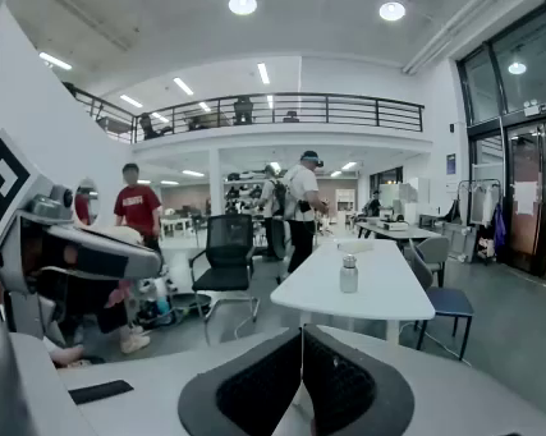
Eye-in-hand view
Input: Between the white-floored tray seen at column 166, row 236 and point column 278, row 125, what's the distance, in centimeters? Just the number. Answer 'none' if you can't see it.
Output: none
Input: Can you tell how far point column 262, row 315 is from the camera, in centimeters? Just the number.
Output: 181
